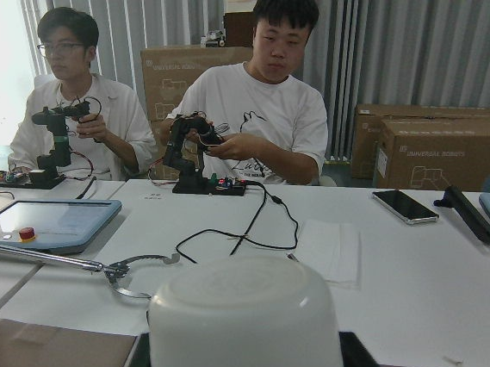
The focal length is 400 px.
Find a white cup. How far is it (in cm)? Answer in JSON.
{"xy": [245, 332], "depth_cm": 10.5}
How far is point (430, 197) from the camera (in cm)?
101.6
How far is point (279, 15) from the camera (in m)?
1.174
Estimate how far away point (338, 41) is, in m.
2.924
